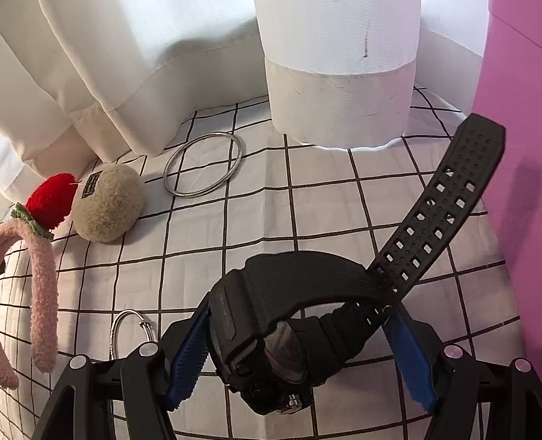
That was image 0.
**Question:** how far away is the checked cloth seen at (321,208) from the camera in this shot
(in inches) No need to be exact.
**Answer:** 7 in

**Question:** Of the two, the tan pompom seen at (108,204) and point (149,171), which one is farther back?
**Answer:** point (149,171)

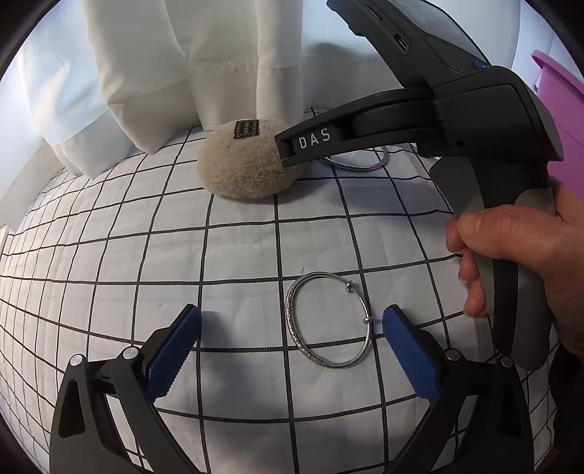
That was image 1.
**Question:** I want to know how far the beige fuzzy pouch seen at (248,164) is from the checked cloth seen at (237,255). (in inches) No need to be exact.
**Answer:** 2 in

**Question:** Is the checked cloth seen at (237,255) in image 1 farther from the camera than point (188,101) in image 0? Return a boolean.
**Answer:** false

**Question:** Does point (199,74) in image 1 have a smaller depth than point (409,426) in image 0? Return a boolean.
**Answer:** false

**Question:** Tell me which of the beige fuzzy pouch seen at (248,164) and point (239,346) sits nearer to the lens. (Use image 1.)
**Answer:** point (239,346)

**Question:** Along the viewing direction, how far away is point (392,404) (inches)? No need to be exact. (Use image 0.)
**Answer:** 4 in

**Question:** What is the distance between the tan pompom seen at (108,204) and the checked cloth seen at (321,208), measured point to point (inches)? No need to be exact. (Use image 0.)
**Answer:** 6 in

